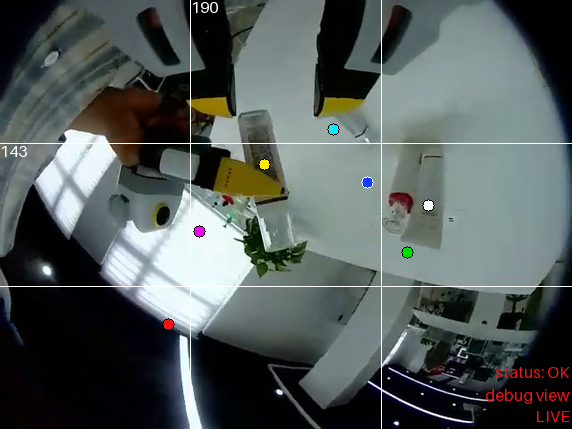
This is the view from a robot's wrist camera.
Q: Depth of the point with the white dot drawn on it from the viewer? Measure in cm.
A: Looks like 19.6 centimetres.
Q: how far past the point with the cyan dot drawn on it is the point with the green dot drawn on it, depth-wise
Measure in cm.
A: Looks like 21.8 centimetres.
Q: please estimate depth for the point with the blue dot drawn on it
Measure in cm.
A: Maybe 44.2 centimetres.
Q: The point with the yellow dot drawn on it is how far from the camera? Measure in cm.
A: 14.1 centimetres from the camera.
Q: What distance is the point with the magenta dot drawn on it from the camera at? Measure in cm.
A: Looks like 218.7 centimetres.
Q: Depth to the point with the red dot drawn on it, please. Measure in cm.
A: The camera is 190.9 centimetres from the point with the red dot drawn on it.
